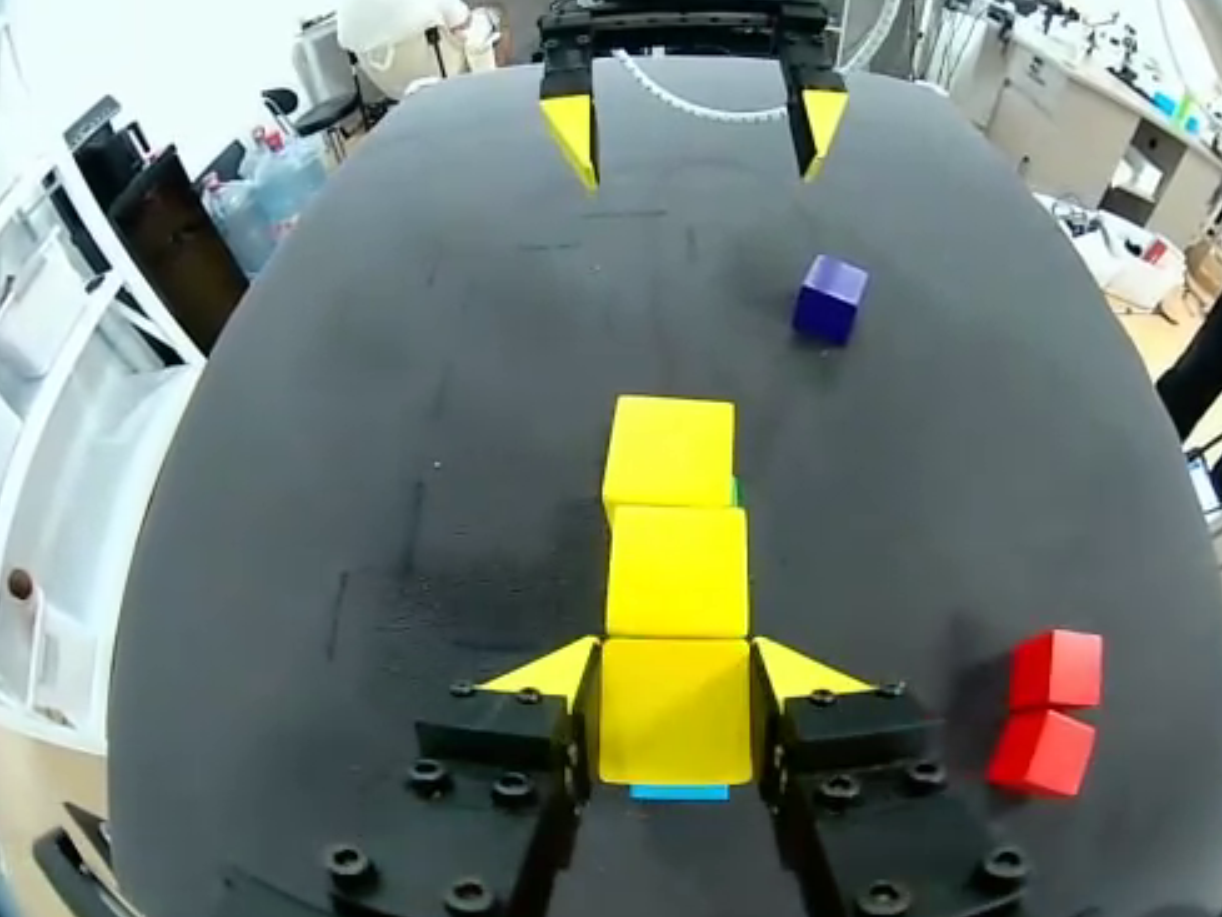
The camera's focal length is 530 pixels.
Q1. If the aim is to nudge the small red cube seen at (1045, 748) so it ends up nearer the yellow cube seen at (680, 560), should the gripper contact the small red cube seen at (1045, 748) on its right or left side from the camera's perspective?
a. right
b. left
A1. a

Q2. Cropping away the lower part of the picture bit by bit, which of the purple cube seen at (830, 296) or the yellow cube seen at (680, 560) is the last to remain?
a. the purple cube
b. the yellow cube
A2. a

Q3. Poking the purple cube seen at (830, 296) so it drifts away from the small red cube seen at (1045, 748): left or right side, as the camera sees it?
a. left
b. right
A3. b

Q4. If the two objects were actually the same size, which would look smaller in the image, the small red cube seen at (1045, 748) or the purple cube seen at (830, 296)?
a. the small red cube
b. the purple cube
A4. b

